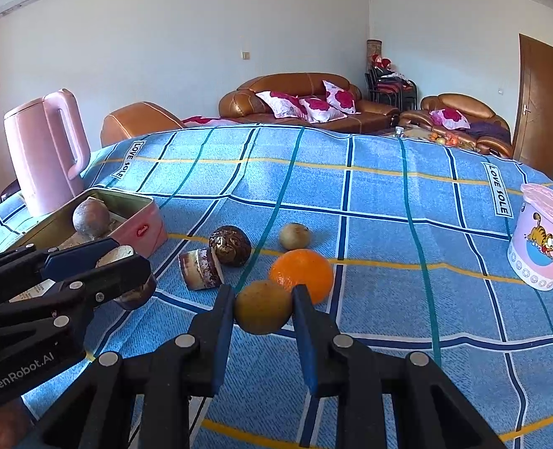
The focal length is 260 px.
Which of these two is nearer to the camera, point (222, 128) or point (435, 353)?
point (435, 353)

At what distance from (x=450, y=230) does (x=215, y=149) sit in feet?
1.163

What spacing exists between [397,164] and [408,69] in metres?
4.160

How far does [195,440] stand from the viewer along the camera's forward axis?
10.1cm

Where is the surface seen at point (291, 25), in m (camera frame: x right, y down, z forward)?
(0.232, -2.448, 2.461)

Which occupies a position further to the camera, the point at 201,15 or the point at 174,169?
the point at 201,15

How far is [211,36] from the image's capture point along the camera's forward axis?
2000 mm

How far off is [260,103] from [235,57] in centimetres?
67.9

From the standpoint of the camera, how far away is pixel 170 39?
5.819 feet

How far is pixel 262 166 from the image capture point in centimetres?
34.9

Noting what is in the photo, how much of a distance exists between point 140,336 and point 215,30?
279.5 cm

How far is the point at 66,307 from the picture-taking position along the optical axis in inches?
3.06

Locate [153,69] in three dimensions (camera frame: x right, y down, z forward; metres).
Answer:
(-1.091, -1.422, 1.826)

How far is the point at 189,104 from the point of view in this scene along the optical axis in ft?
7.263

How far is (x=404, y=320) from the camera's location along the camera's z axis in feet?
0.536

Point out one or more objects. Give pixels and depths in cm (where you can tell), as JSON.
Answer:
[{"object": "blue checked cloth", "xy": [383, 209], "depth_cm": 28.7}, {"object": "small tan fruit", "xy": [294, 235], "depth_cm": 23.1}, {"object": "pink cartoon cup", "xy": [546, 234]}, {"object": "pink kettle", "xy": [44, 149]}, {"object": "brownish-yellow round fruit", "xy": [263, 307], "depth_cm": 10.6}, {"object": "dark round fruit", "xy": [231, 246], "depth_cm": 20.9}]

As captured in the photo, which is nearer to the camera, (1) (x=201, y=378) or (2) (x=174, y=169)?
(1) (x=201, y=378)

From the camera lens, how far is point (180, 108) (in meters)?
2.177
